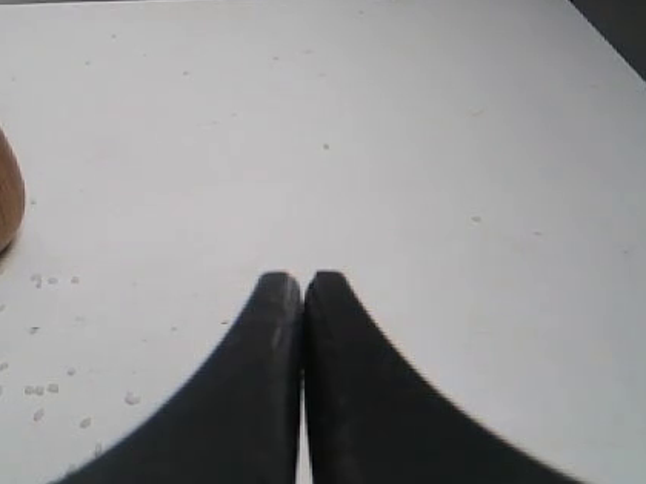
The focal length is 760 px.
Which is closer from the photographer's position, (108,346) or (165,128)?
(108,346)

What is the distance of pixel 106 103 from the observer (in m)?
0.528

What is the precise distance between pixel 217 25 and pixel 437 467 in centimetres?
61.6

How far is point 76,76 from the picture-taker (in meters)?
0.558

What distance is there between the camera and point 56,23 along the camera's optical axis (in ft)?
2.064

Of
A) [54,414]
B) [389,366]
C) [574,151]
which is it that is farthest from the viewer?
[574,151]

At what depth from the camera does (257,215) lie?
1.431ft

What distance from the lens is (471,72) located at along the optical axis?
1.912 ft

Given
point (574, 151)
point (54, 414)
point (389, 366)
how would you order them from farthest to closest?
point (574, 151) → point (54, 414) → point (389, 366)

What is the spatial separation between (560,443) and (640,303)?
0.103 meters

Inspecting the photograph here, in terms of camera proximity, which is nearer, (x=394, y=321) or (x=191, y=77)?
(x=394, y=321)

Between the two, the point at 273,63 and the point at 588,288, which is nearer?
the point at 588,288

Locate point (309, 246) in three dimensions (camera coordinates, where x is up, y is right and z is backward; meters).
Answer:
(-0.002, -0.007, -0.417)

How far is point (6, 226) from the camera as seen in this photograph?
0.380 m

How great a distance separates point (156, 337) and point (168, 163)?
147 millimetres

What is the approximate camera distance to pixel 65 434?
0.320 meters

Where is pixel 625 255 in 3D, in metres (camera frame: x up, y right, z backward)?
(-0.007, 0.162, -0.421)

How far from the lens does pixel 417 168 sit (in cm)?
47.9

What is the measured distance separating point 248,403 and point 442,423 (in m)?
0.019

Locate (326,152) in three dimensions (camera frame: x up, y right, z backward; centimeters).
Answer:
(5.8, 0.3, -48.9)

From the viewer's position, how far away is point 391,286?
0.395m

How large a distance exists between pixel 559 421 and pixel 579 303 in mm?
76

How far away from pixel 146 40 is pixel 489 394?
1.354 ft
